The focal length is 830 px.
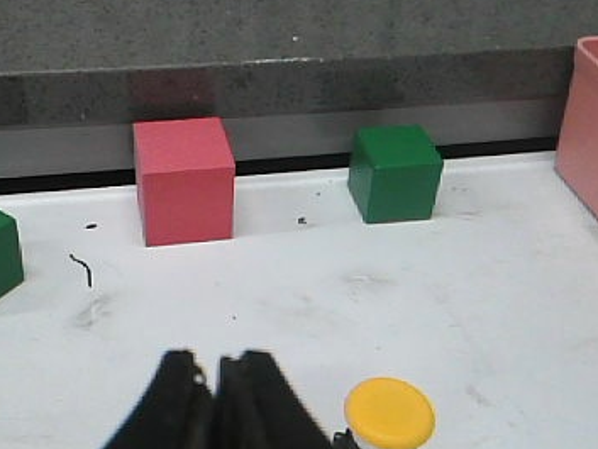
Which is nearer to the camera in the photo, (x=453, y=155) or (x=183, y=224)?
(x=183, y=224)

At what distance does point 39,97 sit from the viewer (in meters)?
0.534

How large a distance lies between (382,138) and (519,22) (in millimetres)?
149

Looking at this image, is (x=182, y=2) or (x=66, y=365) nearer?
(x=66, y=365)

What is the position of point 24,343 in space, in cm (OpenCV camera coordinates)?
(-15.7, 6.8, 46.7)

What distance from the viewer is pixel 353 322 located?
19.92 inches

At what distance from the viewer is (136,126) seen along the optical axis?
1.791 ft

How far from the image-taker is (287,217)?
0.581 meters

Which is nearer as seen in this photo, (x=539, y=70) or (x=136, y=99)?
(x=136, y=99)

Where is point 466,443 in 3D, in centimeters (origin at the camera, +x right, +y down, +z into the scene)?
(8.7, 11.4, 44.5)

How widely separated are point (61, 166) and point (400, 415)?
0.325m

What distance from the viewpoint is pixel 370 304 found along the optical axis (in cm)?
52.0

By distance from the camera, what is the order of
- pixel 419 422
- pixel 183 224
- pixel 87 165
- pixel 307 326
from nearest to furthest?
pixel 419 422, pixel 307 326, pixel 183 224, pixel 87 165

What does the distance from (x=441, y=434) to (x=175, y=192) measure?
0.699ft

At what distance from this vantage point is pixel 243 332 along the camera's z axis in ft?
1.607

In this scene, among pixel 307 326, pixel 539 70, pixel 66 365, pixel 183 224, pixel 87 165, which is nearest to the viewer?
pixel 66 365

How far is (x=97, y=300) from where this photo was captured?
499 mm

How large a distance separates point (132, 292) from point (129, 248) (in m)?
0.042

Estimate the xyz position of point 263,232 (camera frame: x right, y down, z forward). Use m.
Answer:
(-0.024, 0.006, 0.565)

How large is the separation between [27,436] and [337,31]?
349 mm

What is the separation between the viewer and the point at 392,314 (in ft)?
1.686

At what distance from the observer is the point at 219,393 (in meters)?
0.116

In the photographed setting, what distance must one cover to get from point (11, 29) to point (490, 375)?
387mm
